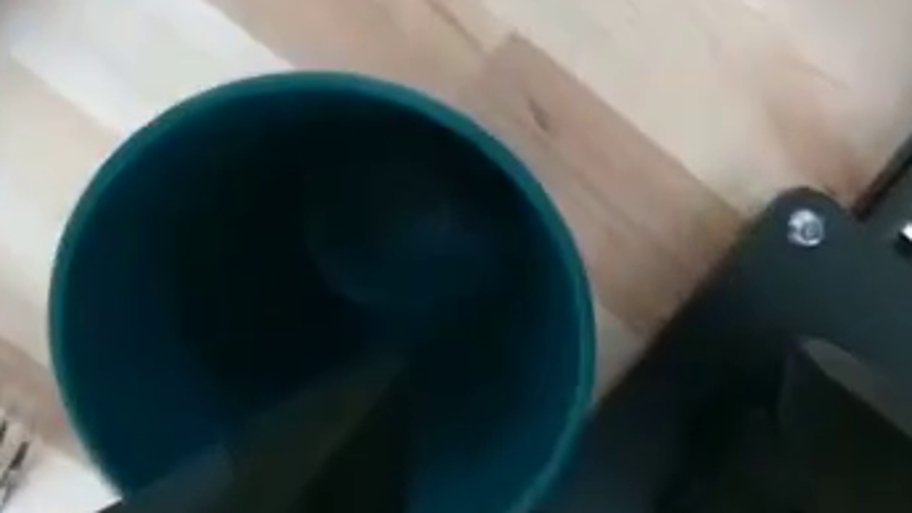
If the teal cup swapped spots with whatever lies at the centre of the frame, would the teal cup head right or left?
right
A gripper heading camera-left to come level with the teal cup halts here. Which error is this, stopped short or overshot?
stopped short
